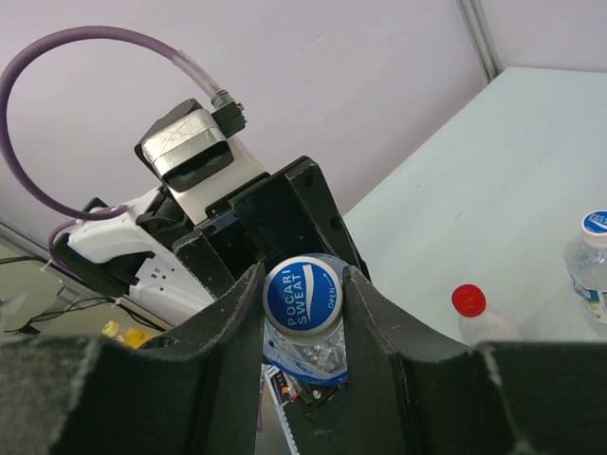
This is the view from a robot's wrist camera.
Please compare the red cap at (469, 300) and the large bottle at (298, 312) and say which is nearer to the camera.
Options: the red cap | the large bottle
the large bottle
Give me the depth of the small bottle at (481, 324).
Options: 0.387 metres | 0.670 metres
0.387 metres
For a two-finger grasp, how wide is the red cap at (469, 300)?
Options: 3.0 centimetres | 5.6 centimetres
3.0 centimetres
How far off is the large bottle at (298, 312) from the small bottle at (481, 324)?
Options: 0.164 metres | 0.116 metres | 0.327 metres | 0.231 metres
0.327 metres
